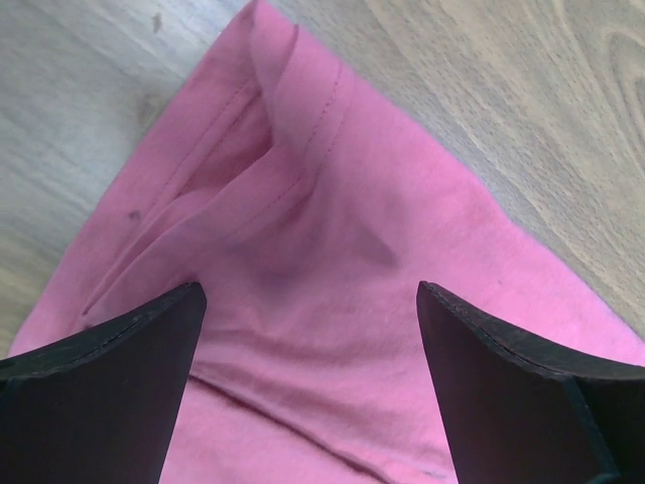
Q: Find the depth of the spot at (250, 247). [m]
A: 0.148
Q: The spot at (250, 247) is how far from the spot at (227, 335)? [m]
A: 0.039
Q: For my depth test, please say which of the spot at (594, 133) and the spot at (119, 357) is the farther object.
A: spot at (594, 133)
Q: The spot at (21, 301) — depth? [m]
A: 0.144
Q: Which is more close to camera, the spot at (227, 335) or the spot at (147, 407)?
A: spot at (147, 407)
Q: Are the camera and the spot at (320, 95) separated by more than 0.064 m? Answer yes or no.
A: Yes.
